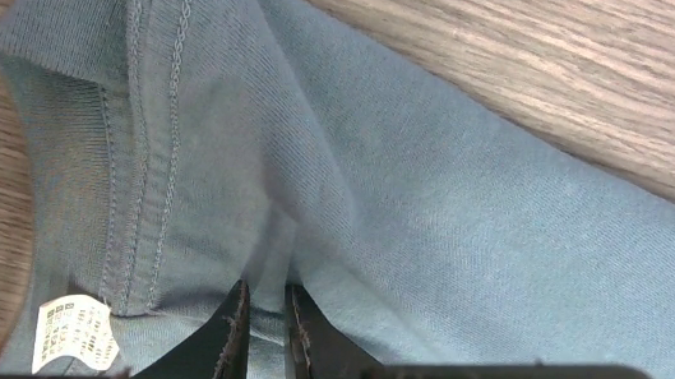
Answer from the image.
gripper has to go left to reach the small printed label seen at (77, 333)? yes
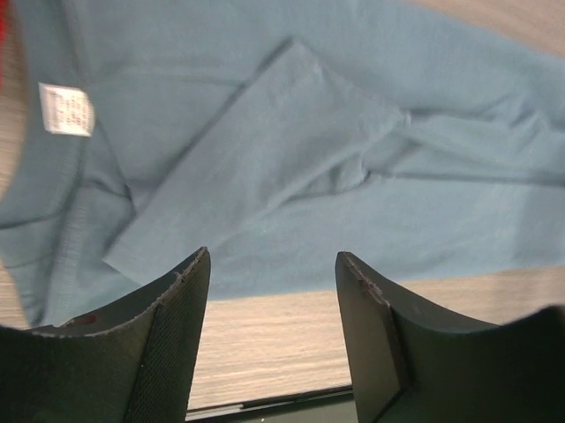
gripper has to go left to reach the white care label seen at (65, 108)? yes
